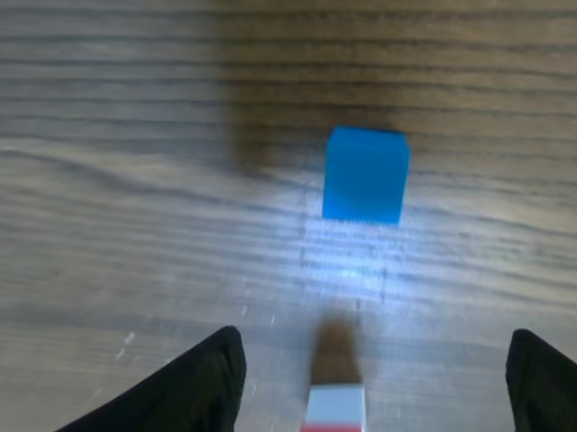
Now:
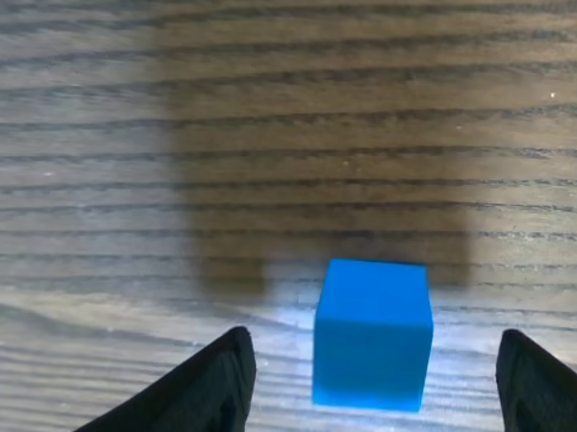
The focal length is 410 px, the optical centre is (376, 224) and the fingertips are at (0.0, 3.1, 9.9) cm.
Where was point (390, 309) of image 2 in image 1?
[380, 146]
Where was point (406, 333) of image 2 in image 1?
[391, 160]
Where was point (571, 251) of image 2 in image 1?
[508, 126]
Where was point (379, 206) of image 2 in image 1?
[371, 85]
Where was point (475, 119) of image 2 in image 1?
[440, 19]
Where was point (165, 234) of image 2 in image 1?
[212, 104]
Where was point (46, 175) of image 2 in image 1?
[126, 53]
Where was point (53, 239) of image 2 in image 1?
[125, 106]
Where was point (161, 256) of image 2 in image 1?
[208, 123]
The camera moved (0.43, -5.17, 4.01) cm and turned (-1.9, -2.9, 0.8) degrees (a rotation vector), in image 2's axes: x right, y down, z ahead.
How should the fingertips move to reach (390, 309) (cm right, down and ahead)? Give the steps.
Same point in image 1: (380, 146)
Lens distortion: small
Corrected for the turn = (380, 146) rotated by (1.9, 2.9, -0.8) degrees = (400, 131)
Disparity in y = 131 - 309 = -178 px
Pixels from centre = 131 - 224 = -93 px
Depth = (focal length · move down - pixels from centre · move ahead) / disparity = (410 · (-5.17) - (-93) · 4.01) / (-178) = (-2119.7 - (-372.93)) / (-178) = -1746.77 / (-178) = 9.8 cm
Right of the camera = (x - centre x) · depth / focal length = (390 - 376) · 9.8 / 410 = 0.3 cm
Down from the camera = (y - centre y) · depth / focal length = (309 - 224) · 9.8 / 410 = 2.0 cm
Offset = (right, down, depth) - fingertips = (0.3, 2.0, 9.8) - (0.0, 3.1, 9.9) = (0.3, -1.1, -0.1) cm
Is that point where the fingertips would close? yes
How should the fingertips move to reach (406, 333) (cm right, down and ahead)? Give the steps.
Same point in image 1: (391, 160)
Lens distortion: small
Corrected for the turn = (391, 160) rotated by (1.9, 2.9, -0.8) degrees = (411, 145)
Disparity in y = 145 - 333 = -188 px
Pixels from centre = 145 - 224 = -79 px
Depth = (focal length · move down - pixels from centre · move ahead) / disparity = (410 · (-5.17) - (-79) · 4.01) / (-188) = (-2119.7 - (-316.79)) / (-188) = -1802.91 / (-188) = 9.6 cm
Right of the camera = (x - centre x) · depth / focal length = (406 - 376) · 9.6 / 410 = 0.7 cm
Down from the camera = (y - centre y) · depth / focal length = (333 - 224) · 9.6 / 410 = 2.6 cm
Offset = (right, down, depth) - fingertips = (0.7, 2.6, 9.6) - (0.0, 3.1, 9.9) = (0.7, -0.5, -0.3) cm
Is that point where the fingertips would close? yes
